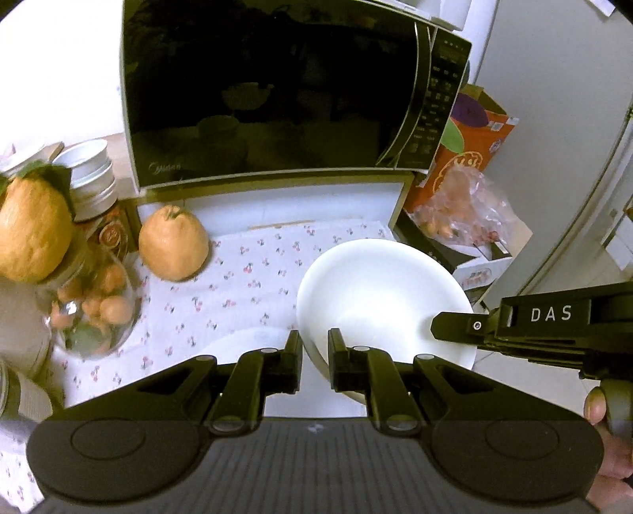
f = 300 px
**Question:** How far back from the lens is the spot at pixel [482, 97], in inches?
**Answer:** I'd say 21.8 in.

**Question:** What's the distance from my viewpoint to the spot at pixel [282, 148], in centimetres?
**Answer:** The spot at pixel [282, 148] sits about 33.3 cm away.

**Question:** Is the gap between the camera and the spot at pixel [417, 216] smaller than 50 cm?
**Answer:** No

